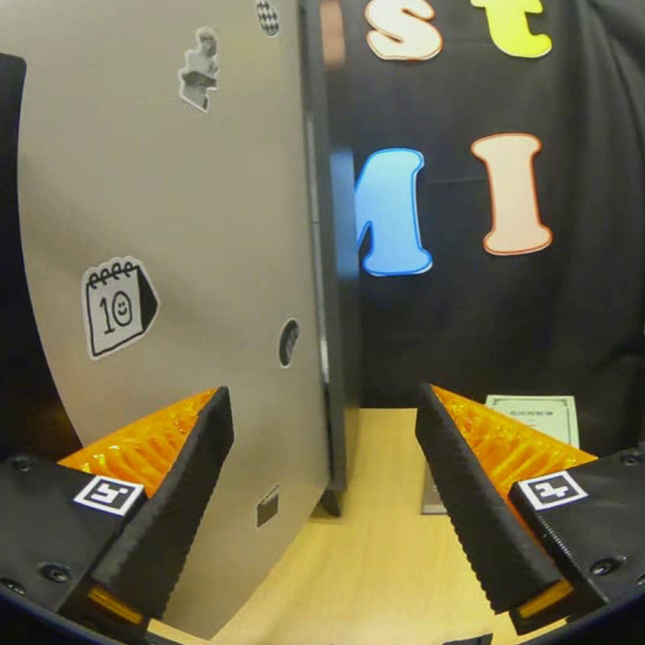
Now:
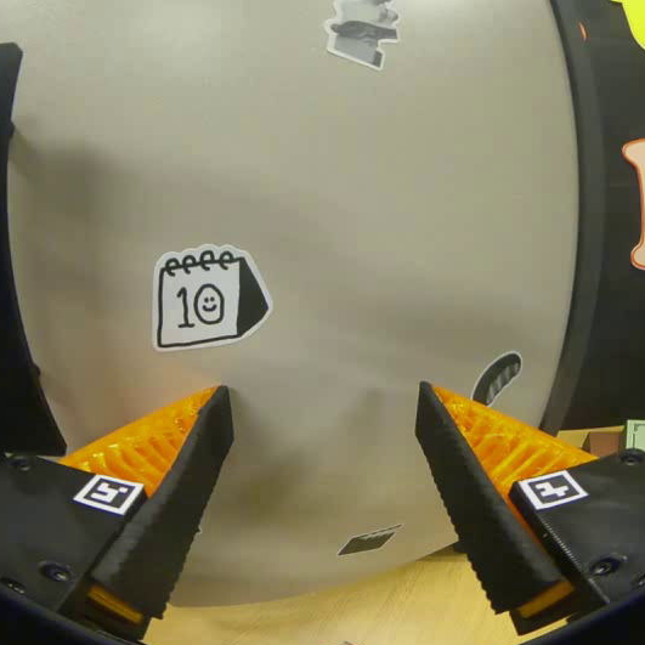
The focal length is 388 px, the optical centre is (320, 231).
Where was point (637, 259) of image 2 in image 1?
[489, 245]
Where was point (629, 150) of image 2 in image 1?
[478, 146]
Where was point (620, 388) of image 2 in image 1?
[480, 368]
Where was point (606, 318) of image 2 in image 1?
[463, 300]
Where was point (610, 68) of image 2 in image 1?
[465, 71]
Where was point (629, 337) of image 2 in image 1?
[491, 316]
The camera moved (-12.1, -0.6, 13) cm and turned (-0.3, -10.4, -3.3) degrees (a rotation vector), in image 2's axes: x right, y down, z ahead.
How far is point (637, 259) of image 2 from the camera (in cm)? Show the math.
Match in image 1: (489, 245)
Lens distortion: too large to triangulate
Estimated depth ≈ 57.1 cm
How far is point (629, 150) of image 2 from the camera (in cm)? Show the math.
Match in image 1: (478, 146)
Lens distortion: too large to triangulate
Estimated depth ≈ 57.8 cm
